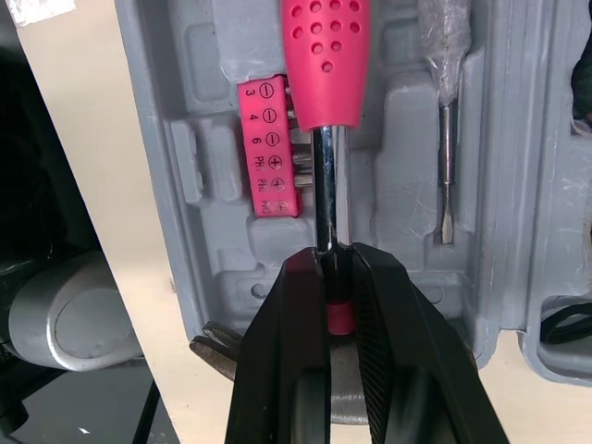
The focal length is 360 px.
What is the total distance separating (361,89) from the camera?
9.0 cm

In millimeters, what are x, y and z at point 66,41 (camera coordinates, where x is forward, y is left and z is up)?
(149, 97, 76)

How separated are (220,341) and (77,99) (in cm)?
12.9

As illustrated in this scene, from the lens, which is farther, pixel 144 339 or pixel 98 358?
pixel 98 358

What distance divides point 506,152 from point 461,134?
14mm

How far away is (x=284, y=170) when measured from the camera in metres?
0.127

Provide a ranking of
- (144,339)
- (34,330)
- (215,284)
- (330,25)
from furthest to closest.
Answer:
1. (34,330)
2. (144,339)
3. (215,284)
4. (330,25)

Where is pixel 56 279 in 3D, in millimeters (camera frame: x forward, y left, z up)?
(260, 174, -40)

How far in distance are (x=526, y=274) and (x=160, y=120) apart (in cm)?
13.7

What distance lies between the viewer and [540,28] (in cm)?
9.9

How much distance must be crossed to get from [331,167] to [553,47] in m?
0.072

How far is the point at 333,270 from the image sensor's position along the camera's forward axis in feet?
0.308

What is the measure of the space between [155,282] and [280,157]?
0.099m

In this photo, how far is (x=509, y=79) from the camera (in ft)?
0.340

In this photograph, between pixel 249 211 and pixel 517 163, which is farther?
pixel 249 211

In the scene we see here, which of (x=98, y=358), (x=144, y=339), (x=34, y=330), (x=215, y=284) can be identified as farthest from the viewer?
(x=98, y=358)

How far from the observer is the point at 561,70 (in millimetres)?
102

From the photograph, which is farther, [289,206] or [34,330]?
[34,330]

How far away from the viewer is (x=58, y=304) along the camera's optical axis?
253mm

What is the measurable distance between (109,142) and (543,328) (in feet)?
0.625

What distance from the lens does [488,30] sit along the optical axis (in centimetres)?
10.2

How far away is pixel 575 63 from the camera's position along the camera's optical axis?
3.99 inches

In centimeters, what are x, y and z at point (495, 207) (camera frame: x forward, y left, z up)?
(11.5, -6.3, 0.5)
